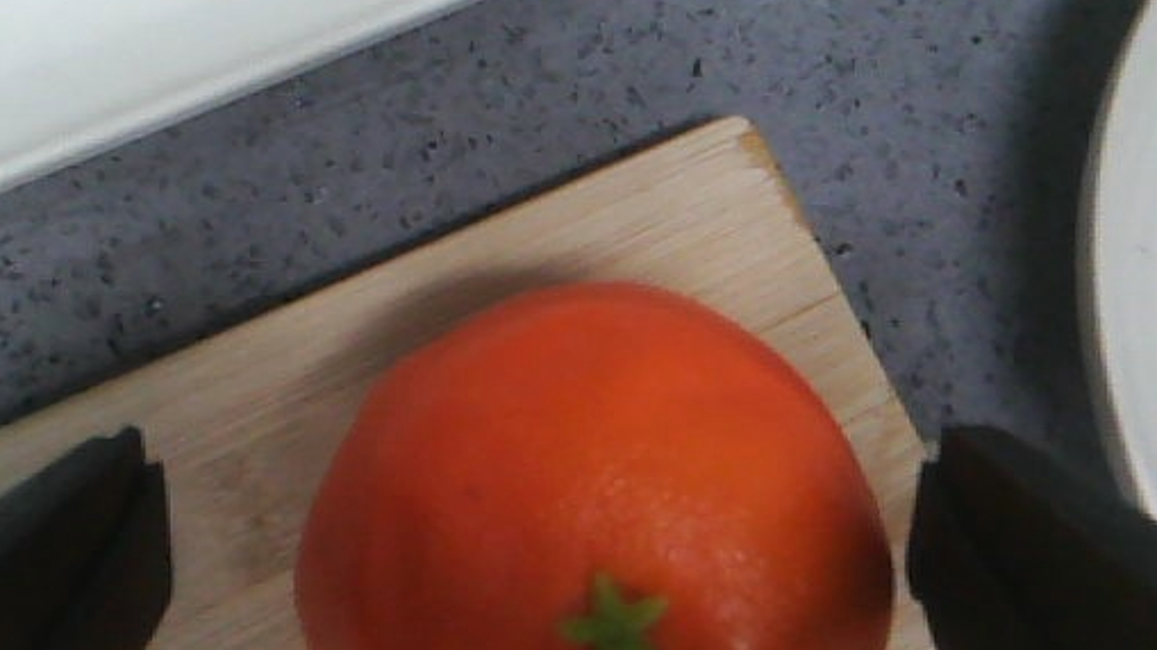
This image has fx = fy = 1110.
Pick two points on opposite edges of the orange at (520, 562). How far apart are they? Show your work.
Real size ≈ 6.8 cm
Opposite edges: (298, 562), (889, 562)
Apparent size = 889 − 298 = 591 px
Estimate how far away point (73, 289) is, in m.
0.176
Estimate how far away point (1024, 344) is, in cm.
20.3
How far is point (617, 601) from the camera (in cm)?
10.9
